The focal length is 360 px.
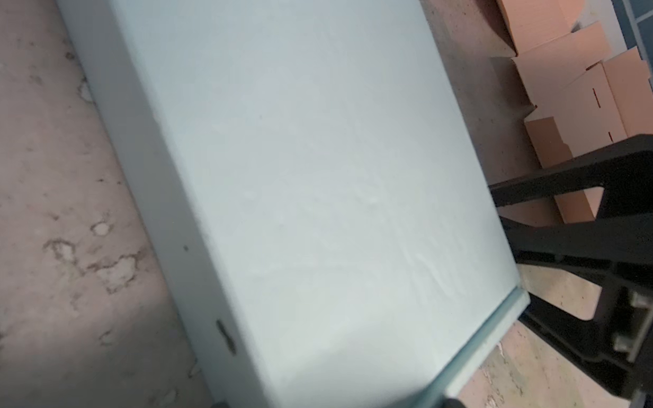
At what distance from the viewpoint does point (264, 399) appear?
7.2 cm

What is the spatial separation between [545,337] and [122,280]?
0.15 meters

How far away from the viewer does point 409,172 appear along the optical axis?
112mm

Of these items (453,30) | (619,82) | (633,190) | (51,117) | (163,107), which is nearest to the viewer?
(163,107)

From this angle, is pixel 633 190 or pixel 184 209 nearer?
pixel 184 209

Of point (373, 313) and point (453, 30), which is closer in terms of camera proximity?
point (373, 313)

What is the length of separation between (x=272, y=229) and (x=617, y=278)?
107 mm

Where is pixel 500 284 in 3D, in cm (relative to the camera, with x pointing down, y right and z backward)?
(2.7, 6.1, -12.2)

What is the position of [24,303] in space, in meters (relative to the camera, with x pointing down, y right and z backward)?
(0.022, -0.071, -0.084)

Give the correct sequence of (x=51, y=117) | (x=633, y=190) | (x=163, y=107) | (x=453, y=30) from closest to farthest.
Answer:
(x=163, y=107), (x=51, y=117), (x=633, y=190), (x=453, y=30)

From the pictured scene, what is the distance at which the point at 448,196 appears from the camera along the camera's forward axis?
0.393 ft

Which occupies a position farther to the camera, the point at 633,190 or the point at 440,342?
the point at 633,190

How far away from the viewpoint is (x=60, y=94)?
0.321 feet

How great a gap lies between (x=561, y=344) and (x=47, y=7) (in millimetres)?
201

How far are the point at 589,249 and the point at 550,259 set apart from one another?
0.01 metres

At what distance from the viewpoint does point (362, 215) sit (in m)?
0.10

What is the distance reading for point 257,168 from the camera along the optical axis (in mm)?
82

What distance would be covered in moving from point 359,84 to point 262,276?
0.208 feet

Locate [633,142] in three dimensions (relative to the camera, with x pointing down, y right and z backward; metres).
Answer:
(-0.023, 0.125, -0.143)

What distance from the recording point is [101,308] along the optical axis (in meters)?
0.09

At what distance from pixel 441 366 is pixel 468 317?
1.9 cm

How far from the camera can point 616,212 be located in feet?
0.48

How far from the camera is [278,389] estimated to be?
7.2 centimetres
